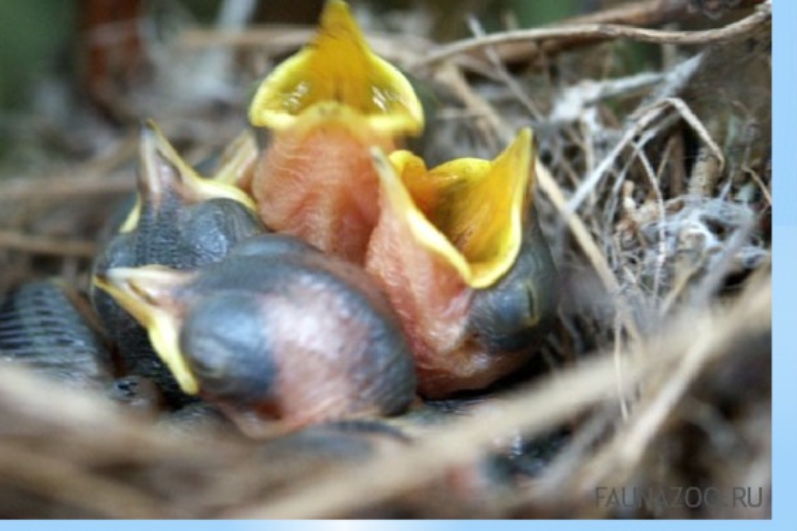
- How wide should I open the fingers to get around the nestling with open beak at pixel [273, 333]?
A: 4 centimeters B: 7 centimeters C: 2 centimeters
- C
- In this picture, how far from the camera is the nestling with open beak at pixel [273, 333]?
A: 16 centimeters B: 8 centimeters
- A
